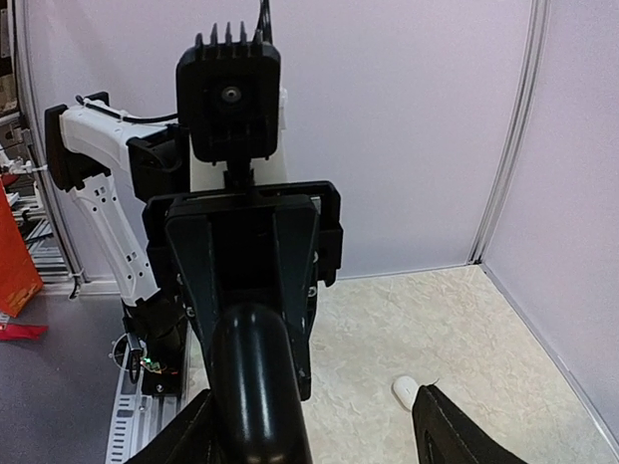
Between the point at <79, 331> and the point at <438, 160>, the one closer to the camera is the point at <79, 331>.
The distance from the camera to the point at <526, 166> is 66.5 cm.
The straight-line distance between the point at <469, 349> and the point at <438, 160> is 40.2 cm.
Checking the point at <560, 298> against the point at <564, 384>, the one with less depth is the point at <564, 384>.
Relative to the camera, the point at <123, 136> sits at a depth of 29.2 cm.
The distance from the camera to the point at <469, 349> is 58.7 cm.
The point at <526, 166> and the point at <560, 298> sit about 30.7 cm from each other.
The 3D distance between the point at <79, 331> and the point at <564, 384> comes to 97.8 cm.
